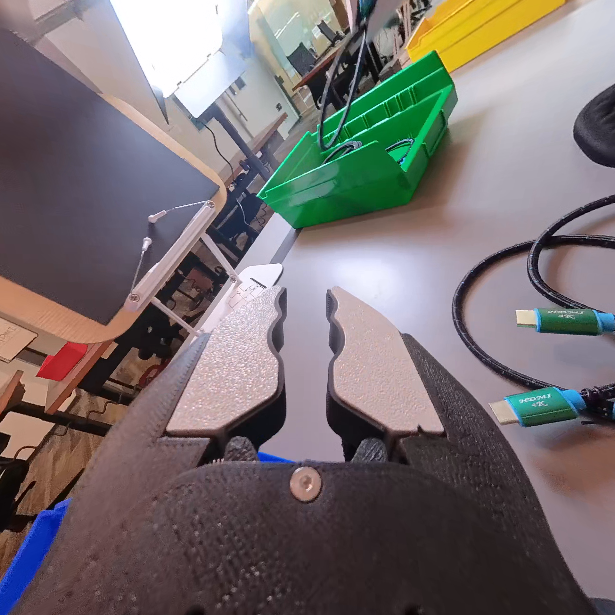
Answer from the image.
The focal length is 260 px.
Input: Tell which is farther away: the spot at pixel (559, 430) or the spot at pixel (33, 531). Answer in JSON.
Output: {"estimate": "spot at pixel (33, 531)"}
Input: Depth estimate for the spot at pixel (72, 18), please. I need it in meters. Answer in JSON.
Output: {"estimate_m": 3.244}
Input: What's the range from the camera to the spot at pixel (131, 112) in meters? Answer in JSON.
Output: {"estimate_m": 0.408}
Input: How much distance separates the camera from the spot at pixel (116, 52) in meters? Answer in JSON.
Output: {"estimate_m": 3.486}
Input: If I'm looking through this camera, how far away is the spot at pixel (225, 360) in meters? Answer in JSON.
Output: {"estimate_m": 0.083}
